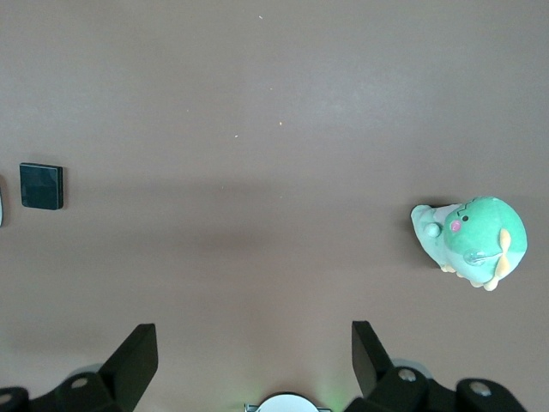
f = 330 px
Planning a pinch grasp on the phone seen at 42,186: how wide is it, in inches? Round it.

roughly 3 in

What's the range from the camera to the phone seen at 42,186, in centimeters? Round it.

roughly 62 cm

